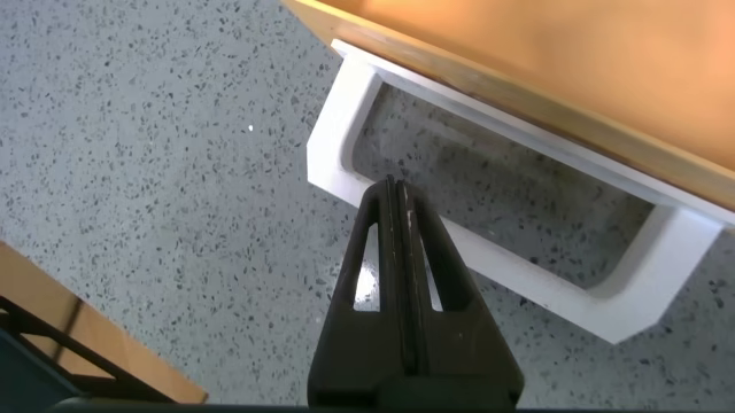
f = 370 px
[request] Estimate, in the real 3D scene, the distance from the handle located at 539,286 to pixel 322,270. A rough figure will do.
[reply] The distance is about 10 cm.
[request] Say how far pixel 656,351 is from pixel 520,24. A rough figure will do.
[reply] Estimated: 15 cm.
[request] What's the distance from my viewpoint to pixel 728,235? A rough figure will do.
[reply] Its depth is about 15 cm.
[request] How far from pixel 728,235 is pixel 77,223? A rough figure will do.
[reply] 34 cm or so.
